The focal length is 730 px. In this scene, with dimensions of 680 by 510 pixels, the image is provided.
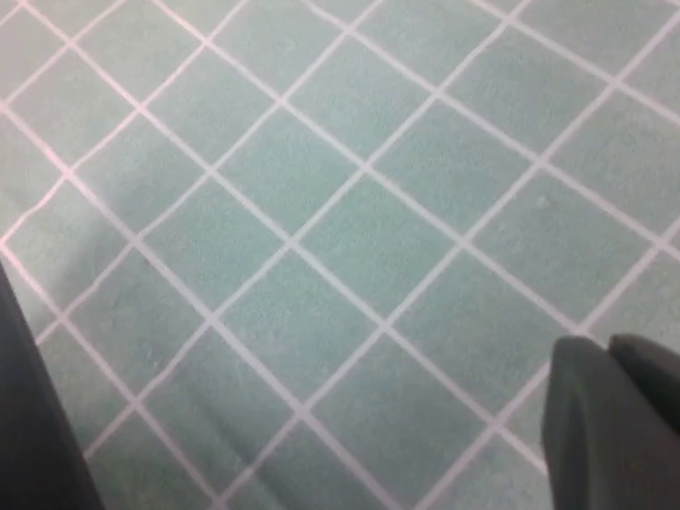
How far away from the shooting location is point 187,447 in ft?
0.824

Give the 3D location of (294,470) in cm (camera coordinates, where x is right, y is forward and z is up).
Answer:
(-1.5, 24.0, -7.1)

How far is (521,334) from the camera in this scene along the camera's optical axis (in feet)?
0.795

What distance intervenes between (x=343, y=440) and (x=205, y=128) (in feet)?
0.466

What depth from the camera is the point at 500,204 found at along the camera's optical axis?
26.2cm

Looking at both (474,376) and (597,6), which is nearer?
(474,376)

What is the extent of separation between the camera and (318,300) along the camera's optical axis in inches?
10.33

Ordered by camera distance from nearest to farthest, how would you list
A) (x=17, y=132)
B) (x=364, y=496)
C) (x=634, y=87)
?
(x=364, y=496)
(x=634, y=87)
(x=17, y=132)

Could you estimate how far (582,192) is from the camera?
0.258 m

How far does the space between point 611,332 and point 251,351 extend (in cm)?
12.1

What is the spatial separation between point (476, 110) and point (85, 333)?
0.171 m

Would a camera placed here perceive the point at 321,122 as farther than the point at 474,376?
Yes

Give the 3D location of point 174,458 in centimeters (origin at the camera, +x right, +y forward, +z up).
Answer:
(-5.7, 25.1, -7.0)

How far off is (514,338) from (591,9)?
0.135 meters

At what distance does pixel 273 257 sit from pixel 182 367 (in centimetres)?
5.2

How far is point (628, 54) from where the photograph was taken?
275mm

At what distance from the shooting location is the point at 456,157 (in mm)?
273

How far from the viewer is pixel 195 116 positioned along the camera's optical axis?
30.8 centimetres

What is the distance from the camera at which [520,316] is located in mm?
245

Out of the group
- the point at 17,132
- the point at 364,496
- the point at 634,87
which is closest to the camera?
the point at 364,496

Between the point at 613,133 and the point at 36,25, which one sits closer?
the point at 613,133

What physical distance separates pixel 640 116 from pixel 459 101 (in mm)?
64

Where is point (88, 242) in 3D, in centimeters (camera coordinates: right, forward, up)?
(-10.0, 29.2, 0.5)
